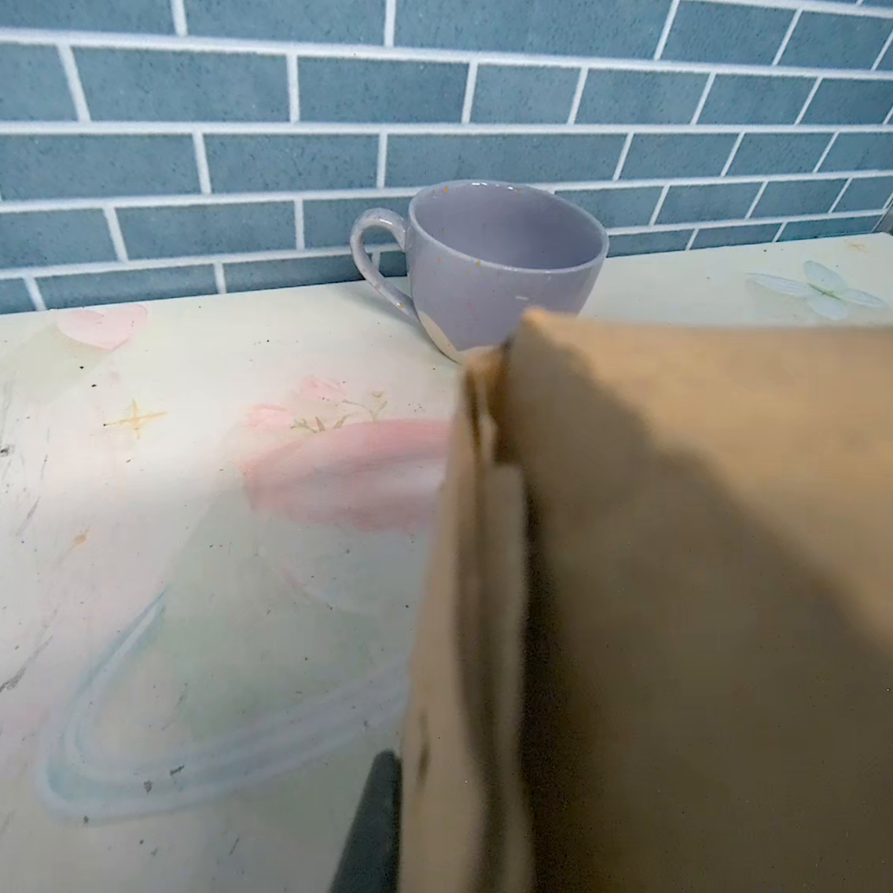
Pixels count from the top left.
Report the horizontal and vertical correction that brings the gripper in line with the lilac cup near (516, 236). [cm]
=> right: 7.9 cm, then up: 5.6 cm
Please estimate how far the lilac cup near (516, 236) lies ahead of the gripper tips along its pointing axis. [cm]
=> 33.1 cm
